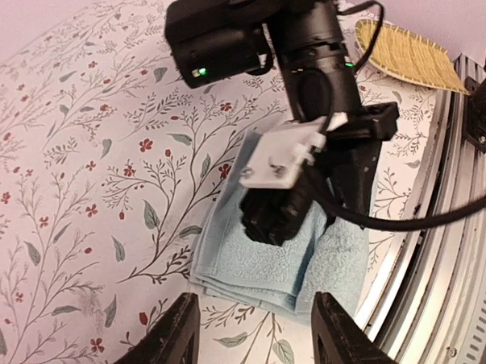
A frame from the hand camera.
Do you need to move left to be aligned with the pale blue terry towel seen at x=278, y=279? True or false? False
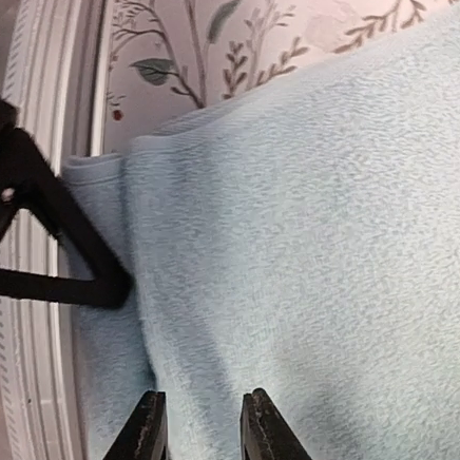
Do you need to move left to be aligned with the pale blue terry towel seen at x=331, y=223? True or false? False
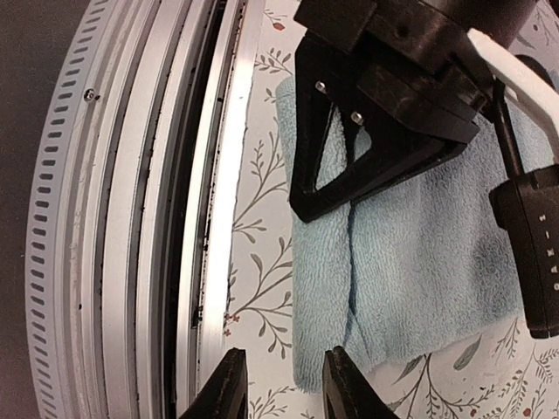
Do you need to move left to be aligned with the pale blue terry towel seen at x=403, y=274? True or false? False
